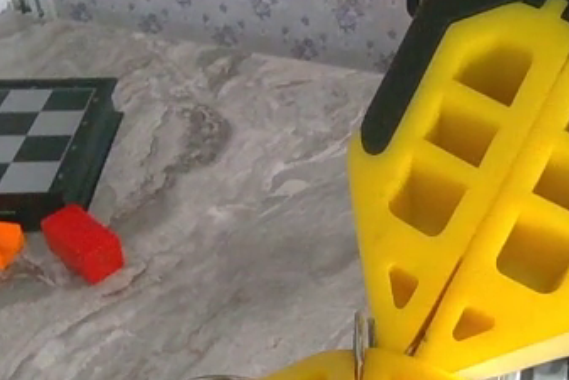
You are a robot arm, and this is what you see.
**Question:** Is the red block at (76, 237) narrow enough to fit between fingers with a 0.02 m opening? (Y/N)
**Answer:** N

**Question:** Left or right: in which direction does the red block at (76, 237) need to move to be horizontally centred, with the camera kept still?
**Answer:** right

